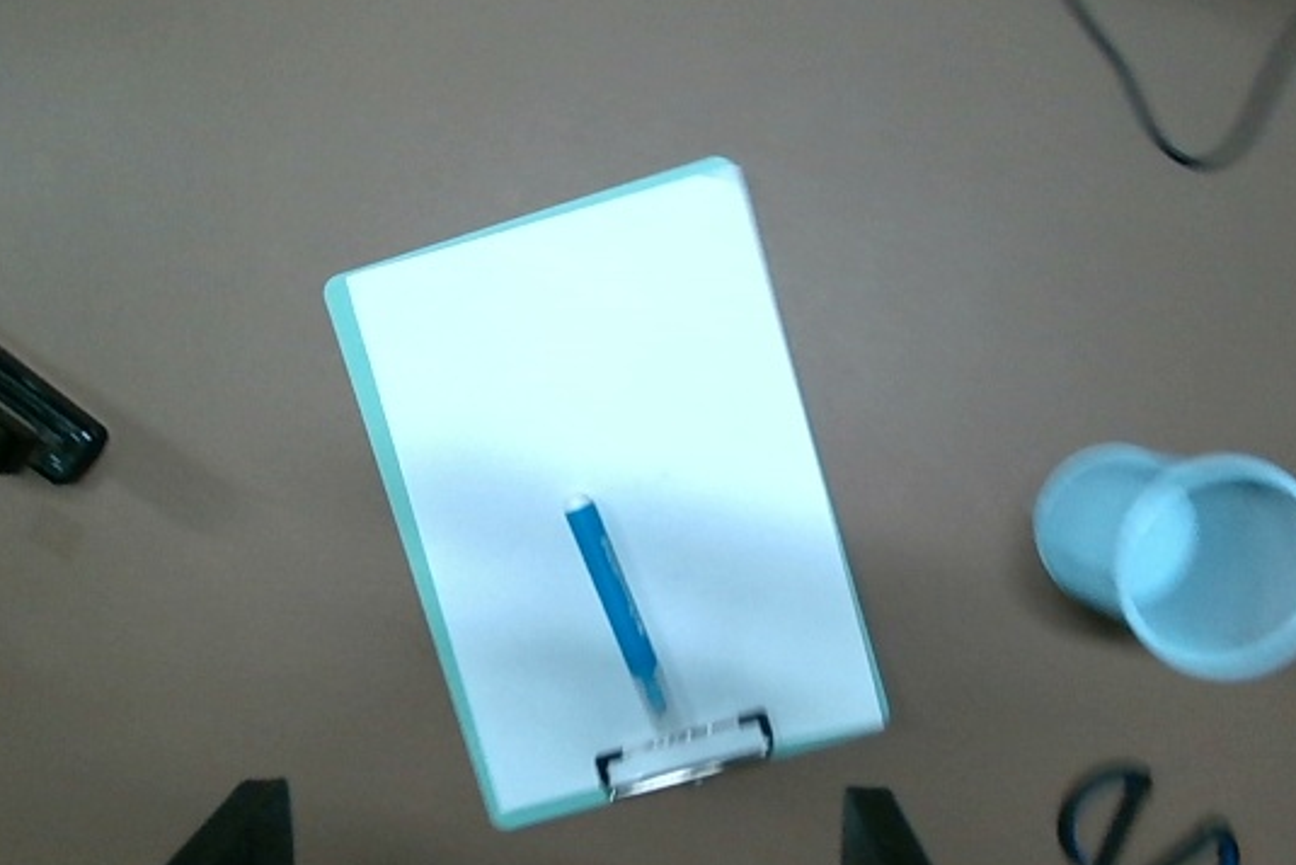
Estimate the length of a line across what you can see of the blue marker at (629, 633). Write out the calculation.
Actual size ~ 12.6 cm
Edges: (575, 497), (663, 715)
Apparent size = sqrt((663 - 575)**2 + (715 - 497)**2) = 235 px
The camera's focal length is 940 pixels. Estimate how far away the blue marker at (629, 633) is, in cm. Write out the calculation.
Distance = focal length * actual size / apparent size = 940 * 12.6 / 235 = 50.4 cm
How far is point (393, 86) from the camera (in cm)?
48.3
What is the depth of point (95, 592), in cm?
51.2
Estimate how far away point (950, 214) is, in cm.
47.5
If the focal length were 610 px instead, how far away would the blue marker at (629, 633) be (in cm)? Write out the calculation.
Distance = focal length * actual size / apparent size = 610 * 12.6 / 235 = 32.7 cm
